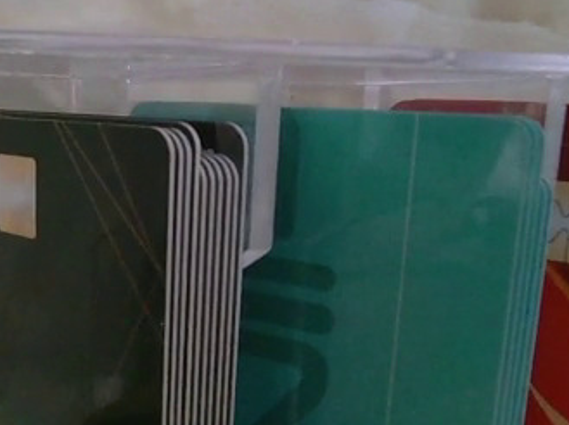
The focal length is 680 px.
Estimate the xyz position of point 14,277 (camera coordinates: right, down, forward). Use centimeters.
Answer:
(-3.5, 0.8, 8.5)

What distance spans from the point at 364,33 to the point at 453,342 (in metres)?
0.073

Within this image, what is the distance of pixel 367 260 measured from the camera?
8.5 cm

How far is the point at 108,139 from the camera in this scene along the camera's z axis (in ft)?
0.247

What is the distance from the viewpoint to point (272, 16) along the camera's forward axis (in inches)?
5.07

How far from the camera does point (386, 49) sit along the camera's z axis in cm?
13.8

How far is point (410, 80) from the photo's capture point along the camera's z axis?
0.142 meters

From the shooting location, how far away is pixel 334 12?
0.437ft

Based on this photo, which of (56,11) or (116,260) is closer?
(116,260)

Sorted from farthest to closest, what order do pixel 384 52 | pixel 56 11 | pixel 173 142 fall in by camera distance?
1. pixel 384 52
2. pixel 56 11
3. pixel 173 142

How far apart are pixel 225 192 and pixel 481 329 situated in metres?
0.033

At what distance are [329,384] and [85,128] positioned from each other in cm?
4.4

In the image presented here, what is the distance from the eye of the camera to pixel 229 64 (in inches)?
5.01

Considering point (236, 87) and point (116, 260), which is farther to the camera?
point (236, 87)

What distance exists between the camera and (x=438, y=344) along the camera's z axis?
83mm

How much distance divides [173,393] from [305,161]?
1.27 inches

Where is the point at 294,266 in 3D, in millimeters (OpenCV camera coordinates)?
(1, 7, 87)
